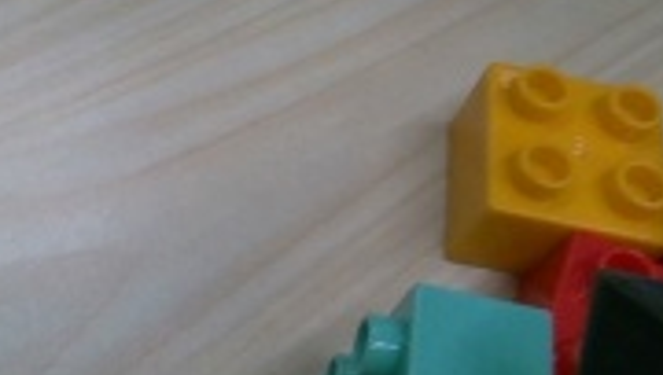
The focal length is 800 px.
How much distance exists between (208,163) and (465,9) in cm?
7.2

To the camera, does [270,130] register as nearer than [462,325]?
No

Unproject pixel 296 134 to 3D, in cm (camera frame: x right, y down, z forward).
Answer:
(-0.7, -1.0, 15.9)

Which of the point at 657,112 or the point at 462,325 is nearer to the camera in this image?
the point at 462,325

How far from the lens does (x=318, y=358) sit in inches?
5.35

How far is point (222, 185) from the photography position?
14.9cm

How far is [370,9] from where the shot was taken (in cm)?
18.2

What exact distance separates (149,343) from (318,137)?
0.178 feet

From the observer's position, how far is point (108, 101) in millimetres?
153

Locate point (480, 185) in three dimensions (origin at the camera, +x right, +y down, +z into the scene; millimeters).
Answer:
(24, 0, 144)

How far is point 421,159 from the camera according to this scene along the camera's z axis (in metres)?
0.163

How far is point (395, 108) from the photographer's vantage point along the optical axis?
6.64 inches

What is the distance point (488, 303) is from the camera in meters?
0.115

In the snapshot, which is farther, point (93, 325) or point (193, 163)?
point (193, 163)

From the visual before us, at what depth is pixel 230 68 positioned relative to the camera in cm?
16.4

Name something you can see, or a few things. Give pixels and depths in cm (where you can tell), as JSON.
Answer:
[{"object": "yellow brick", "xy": [558, 163], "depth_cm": 14.2}, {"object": "red brick", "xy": [587, 277]}]

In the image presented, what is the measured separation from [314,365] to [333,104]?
0.182 ft
